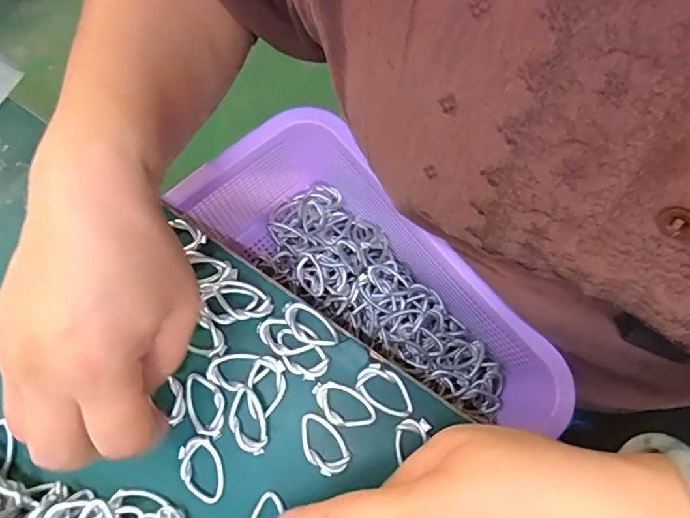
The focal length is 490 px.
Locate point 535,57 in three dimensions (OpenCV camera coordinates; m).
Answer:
(0.064, -0.068, 0.166)

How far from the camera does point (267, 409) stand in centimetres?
25.2

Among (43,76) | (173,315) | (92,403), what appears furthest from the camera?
(43,76)

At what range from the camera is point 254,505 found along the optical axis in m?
0.241

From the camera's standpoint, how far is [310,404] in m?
0.253

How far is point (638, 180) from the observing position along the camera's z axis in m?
0.174

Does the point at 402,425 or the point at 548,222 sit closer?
the point at 548,222

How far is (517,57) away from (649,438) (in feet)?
0.544

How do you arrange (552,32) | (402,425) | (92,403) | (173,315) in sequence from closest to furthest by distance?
(552,32)
(92,403)
(173,315)
(402,425)

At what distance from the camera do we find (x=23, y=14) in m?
1.206

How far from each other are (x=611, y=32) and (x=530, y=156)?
1.80 inches

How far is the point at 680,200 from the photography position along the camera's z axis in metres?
0.169

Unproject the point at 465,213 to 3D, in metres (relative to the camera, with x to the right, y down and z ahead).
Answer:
(0.053, -0.020, 0.218)

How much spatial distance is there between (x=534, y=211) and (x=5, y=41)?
1.386 meters

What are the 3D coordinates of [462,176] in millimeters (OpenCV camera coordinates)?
(48, -34, 201)

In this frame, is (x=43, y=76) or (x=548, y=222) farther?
(x=43, y=76)

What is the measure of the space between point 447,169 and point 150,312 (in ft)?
0.434

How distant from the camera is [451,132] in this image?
191mm

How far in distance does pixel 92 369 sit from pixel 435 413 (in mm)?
161

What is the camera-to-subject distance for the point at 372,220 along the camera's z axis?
14.32 inches

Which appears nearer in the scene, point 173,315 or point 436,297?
point 173,315

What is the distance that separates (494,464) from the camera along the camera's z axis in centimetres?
19.0

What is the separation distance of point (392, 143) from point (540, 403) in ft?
0.655
